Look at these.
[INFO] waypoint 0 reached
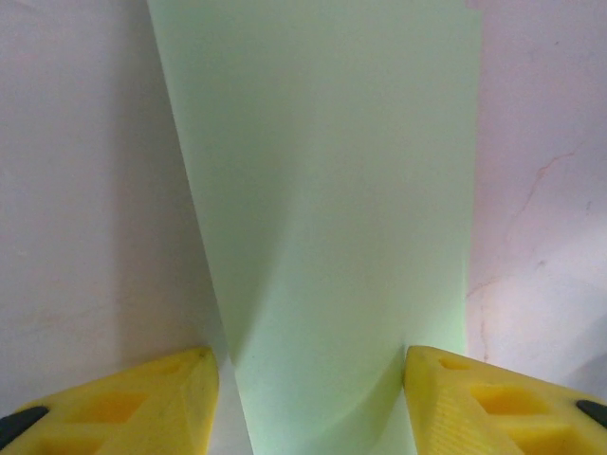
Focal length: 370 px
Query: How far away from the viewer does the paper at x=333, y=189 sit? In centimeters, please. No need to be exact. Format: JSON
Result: {"answer_cm": 10}
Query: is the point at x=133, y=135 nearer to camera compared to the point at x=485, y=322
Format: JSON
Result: {"answer": true}
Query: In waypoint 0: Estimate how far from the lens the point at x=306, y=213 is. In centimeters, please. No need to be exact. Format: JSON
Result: {"answer_cm": 10}
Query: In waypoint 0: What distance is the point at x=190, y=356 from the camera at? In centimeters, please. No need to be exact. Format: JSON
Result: {"answer_cm": 8}
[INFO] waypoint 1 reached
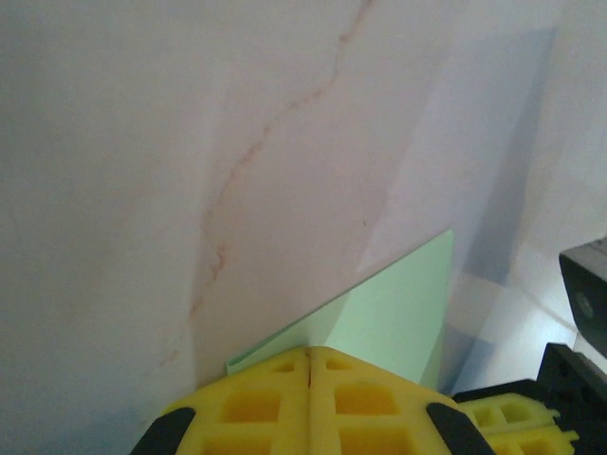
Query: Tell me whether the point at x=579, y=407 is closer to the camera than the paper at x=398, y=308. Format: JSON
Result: {"answer": false}
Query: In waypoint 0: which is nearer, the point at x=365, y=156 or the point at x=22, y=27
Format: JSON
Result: {"answer": "point at x=22, y=27"}
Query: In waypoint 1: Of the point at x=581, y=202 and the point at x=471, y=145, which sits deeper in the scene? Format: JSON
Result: {"answer": "point at x=581, y=202"}
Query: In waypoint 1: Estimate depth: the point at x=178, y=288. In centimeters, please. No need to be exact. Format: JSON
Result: {"answer_cm": 6}
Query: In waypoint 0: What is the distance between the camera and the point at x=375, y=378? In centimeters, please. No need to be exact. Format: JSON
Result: {"answer_cm": 12}
